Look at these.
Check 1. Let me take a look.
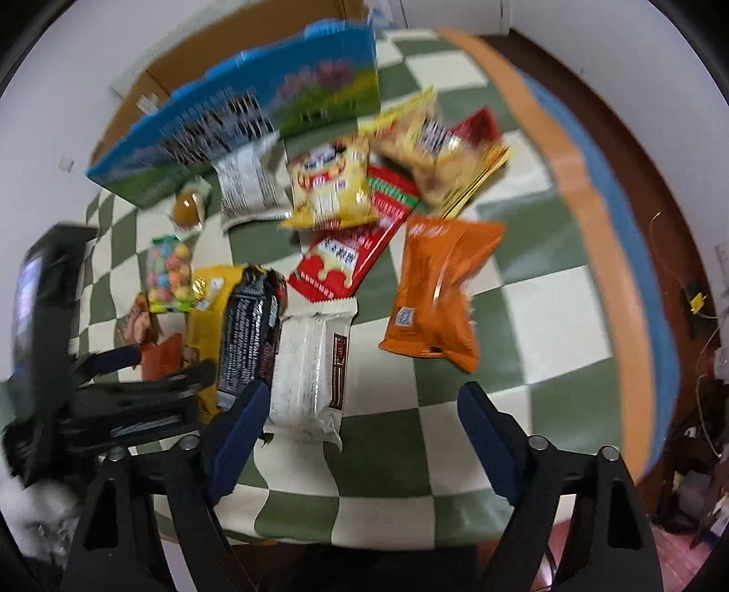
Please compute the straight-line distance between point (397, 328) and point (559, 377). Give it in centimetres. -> roughly 13.5 cm
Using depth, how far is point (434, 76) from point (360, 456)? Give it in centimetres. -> roughly 40.7 cm
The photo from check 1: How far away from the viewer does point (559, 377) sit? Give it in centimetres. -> roughly 17.3 cm
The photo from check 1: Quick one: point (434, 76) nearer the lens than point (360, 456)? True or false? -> false
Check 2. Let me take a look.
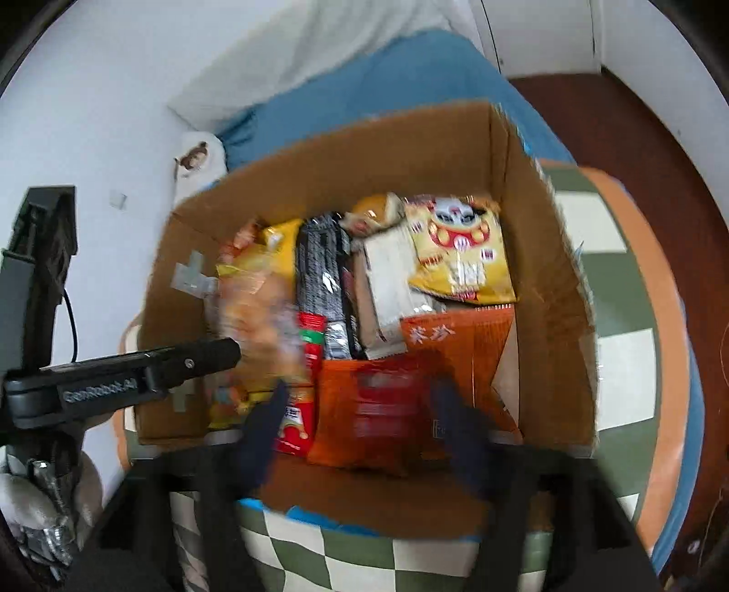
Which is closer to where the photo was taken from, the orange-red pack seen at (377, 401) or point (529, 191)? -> point (529, 191)
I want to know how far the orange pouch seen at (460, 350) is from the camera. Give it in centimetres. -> roughly 18.0 cm
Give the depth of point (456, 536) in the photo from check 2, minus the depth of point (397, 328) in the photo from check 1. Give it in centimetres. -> -12.0 cm
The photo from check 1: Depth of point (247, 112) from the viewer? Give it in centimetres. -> roughly 21.4 cm
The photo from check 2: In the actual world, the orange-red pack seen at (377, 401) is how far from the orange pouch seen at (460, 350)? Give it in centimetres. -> roughly 6.9 cm
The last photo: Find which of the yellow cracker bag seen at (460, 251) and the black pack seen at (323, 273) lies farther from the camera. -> the black pack
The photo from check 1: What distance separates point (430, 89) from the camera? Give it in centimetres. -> roughly 24.2 cm
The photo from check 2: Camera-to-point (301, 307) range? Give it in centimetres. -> roughly 23.6 cm
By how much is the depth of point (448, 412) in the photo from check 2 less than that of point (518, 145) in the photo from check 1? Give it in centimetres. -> 12.2 cm
